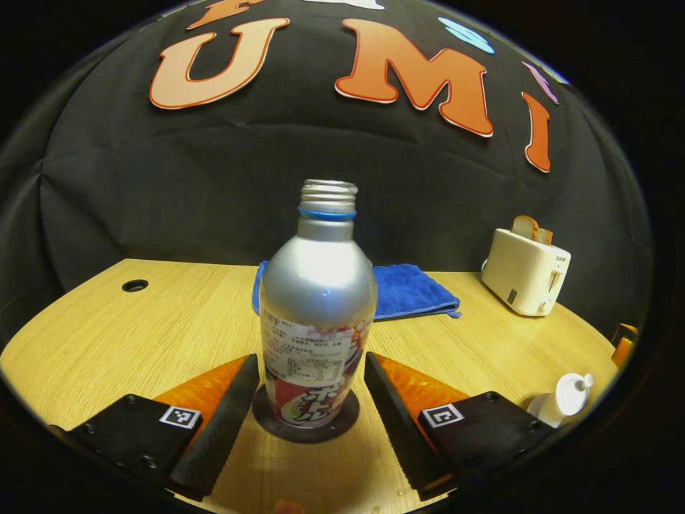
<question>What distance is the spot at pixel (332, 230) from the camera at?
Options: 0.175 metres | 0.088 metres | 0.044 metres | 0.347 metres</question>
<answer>0.088 metres</answer>
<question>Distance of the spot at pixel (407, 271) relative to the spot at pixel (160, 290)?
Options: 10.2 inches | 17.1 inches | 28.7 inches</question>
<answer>17.1 inches</answer>
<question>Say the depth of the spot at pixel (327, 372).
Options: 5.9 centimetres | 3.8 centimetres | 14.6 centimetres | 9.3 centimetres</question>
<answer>9.3 centimetres</answer>
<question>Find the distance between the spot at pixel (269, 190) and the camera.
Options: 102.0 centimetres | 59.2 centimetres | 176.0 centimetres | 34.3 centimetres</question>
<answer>34.3 centimetres</answer>
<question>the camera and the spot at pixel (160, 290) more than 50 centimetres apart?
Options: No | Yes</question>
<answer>No</answer>
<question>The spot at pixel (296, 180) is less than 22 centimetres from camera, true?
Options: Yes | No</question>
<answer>No</answer>
